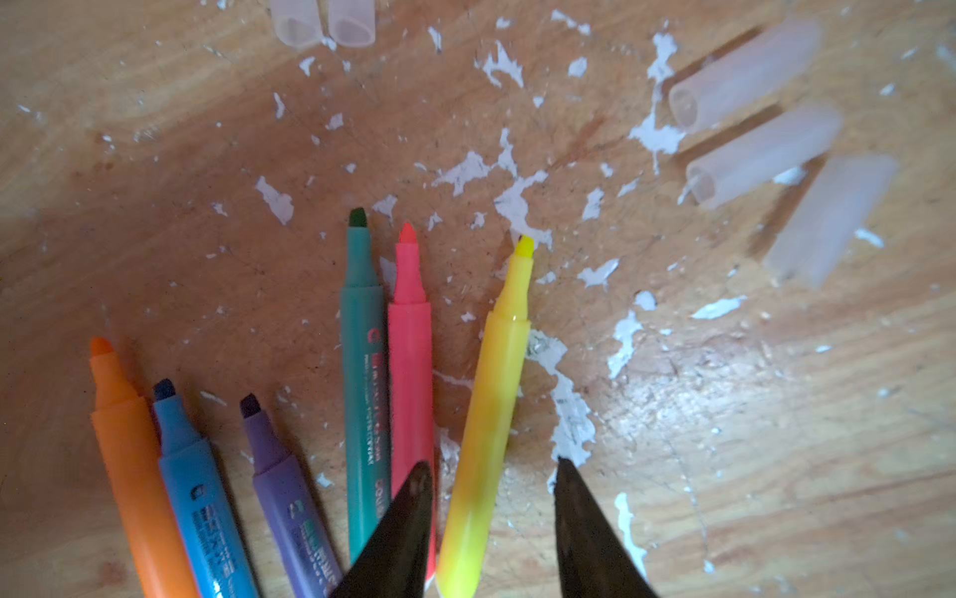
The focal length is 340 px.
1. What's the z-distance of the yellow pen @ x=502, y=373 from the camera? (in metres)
0.112 m.
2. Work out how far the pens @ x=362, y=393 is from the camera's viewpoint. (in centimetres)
11.8 cm.
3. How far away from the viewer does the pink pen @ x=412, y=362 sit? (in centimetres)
11.6 cm.
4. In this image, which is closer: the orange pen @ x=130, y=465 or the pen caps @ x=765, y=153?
The pen caps.
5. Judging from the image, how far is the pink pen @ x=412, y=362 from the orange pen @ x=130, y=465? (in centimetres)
12.3 cm.
